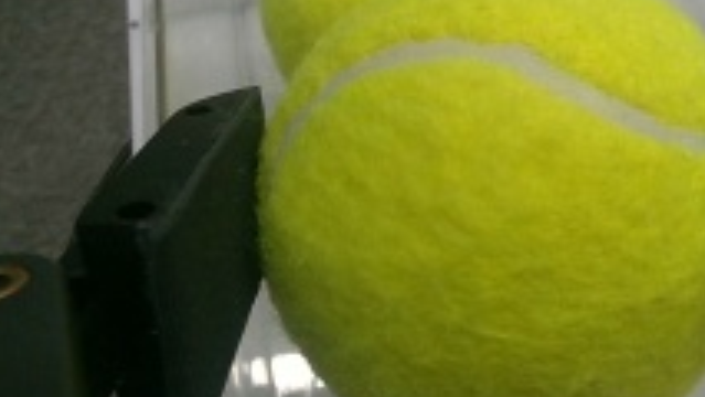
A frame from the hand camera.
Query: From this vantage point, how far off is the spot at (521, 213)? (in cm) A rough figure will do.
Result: 8 centimetres
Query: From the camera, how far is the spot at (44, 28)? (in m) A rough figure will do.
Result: 1.15 metres
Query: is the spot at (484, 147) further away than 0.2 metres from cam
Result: no
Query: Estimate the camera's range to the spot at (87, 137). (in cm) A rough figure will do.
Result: 106 centimetres
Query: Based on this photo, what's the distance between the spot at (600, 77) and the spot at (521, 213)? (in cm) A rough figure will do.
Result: 2 centimetres
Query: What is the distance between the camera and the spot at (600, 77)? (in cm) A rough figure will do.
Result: 8 centimetres
